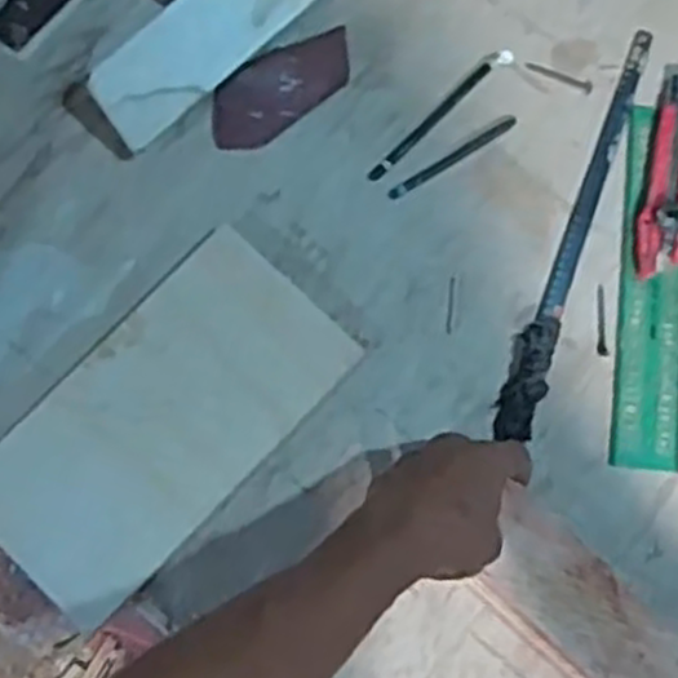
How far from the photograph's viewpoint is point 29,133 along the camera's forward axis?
2.368 feet

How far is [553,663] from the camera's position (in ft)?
2.071

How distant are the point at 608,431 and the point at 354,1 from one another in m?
0.350

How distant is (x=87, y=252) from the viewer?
0.697 metres

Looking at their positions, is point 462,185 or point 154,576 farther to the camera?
point 462,185

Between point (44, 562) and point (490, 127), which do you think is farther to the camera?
point (490, 127)

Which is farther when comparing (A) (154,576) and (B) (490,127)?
(B) (490,127)

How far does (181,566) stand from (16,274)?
22.7cm

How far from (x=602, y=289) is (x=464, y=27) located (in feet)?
0.709

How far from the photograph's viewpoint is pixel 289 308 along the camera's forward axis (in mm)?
679

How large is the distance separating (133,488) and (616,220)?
1.220 ft

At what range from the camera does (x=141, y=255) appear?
27.38 inches

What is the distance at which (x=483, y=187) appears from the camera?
713 mm

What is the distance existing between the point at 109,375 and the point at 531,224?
30.4 centimetres

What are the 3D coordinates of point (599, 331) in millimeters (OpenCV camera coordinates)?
(175, -5, 686)

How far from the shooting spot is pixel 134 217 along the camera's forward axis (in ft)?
2.306

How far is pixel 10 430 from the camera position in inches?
26.38

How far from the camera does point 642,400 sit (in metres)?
0.674

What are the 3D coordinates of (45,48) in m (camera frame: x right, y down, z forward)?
(-0.209, -0.207, 0.739)

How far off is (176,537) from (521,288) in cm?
28.3

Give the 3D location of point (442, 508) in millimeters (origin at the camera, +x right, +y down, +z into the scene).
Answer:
(54, 88, 527)
